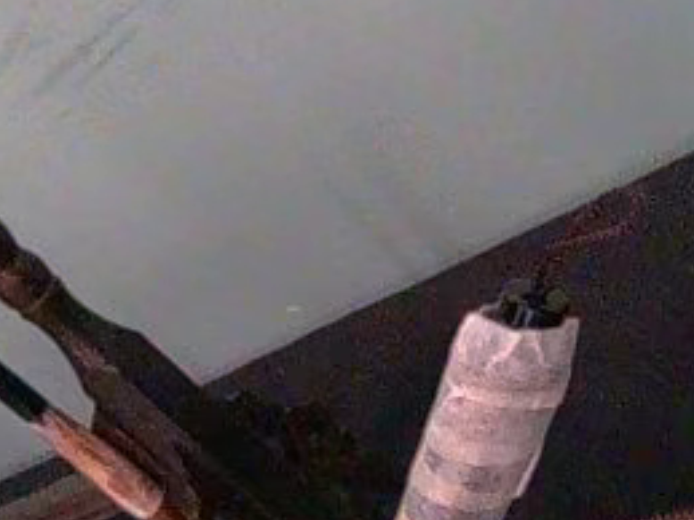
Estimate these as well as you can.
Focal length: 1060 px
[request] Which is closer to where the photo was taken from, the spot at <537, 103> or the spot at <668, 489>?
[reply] the spot at <668, 489>
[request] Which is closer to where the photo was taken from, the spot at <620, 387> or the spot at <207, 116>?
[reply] the spot at <620, 387>
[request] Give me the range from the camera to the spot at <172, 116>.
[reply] 41.7 centimeters
